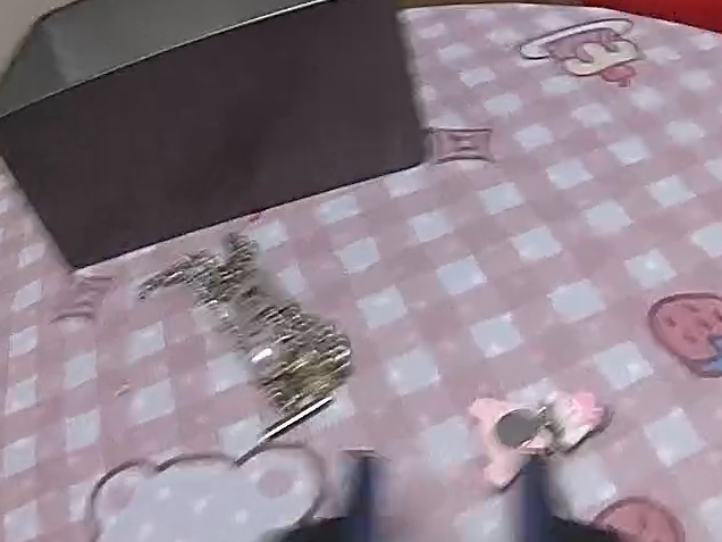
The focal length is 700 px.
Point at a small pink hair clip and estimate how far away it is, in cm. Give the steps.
Position in the image: (513, 434)
Opposite edges: (484, 448), (582, 392)
Apparent size = sqrt((582 - 484)^2 + (448 - 392)^2) = 113 px
True size ≈ 2.8 cm
Distance = focal length * true size / apparent size = 700 * 2.8 / 113 = 17.3 cm
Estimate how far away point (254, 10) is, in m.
0.271
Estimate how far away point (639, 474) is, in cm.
15.4
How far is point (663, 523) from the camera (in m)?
0.145
